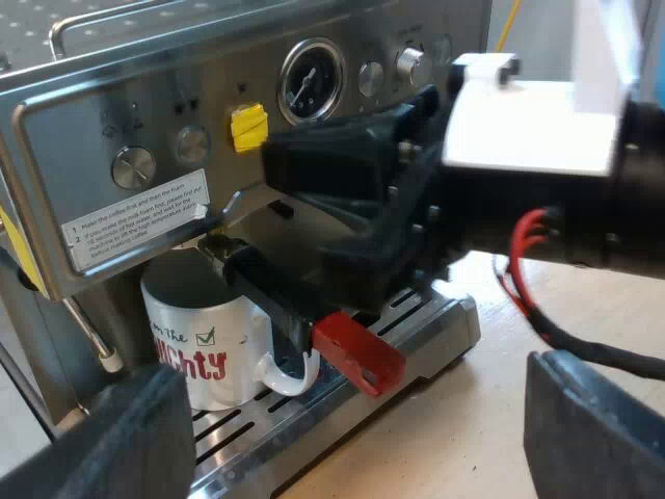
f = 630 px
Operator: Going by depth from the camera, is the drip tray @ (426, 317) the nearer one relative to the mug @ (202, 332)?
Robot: no
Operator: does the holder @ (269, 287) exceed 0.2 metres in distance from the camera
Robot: yes
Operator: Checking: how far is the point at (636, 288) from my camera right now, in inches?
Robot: 24.8
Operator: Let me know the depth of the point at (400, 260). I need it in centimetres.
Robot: 22.3
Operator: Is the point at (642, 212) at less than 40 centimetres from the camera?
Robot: yes
